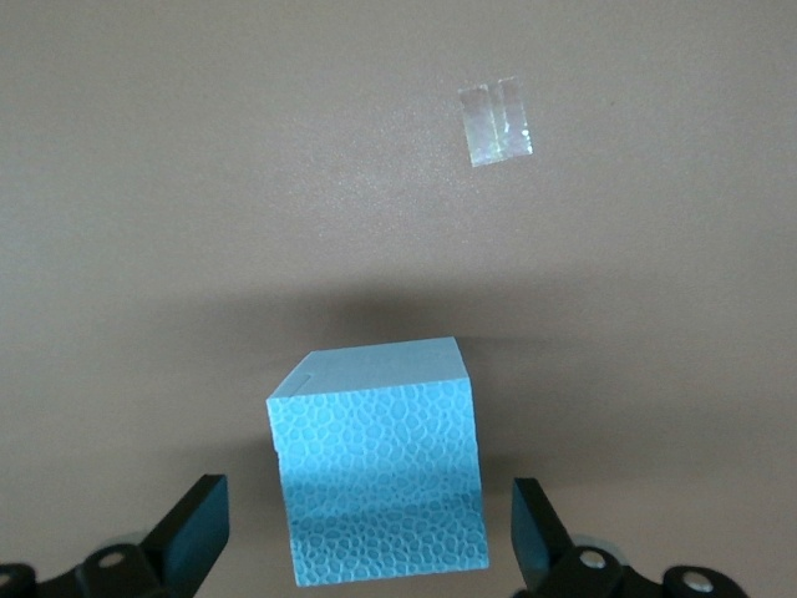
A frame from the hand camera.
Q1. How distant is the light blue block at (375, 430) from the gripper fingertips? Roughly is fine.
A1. It measures 3 centimetres.

